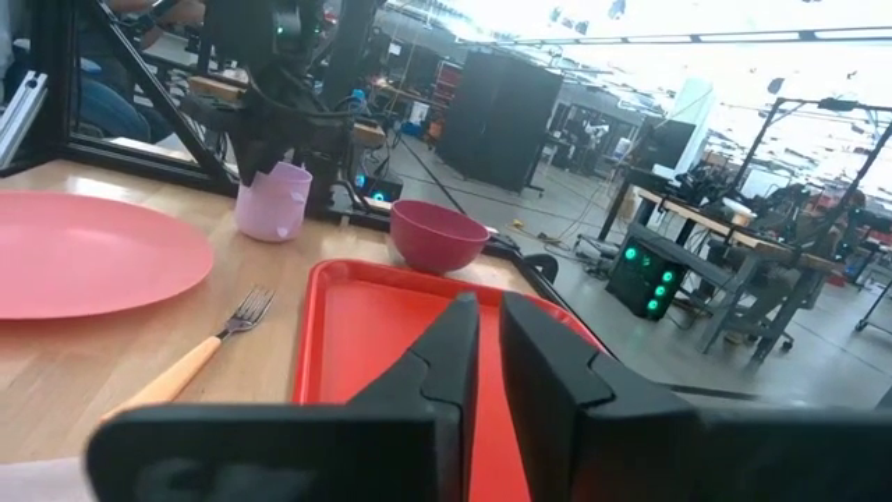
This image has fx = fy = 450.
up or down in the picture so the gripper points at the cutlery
down
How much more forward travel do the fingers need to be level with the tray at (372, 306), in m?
0.363 meters
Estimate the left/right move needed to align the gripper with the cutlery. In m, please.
left: 0.203 meters
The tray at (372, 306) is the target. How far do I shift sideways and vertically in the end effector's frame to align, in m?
left: 0.094 meters, then down: 0.186 meters
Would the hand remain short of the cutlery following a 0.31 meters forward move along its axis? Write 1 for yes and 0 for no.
0
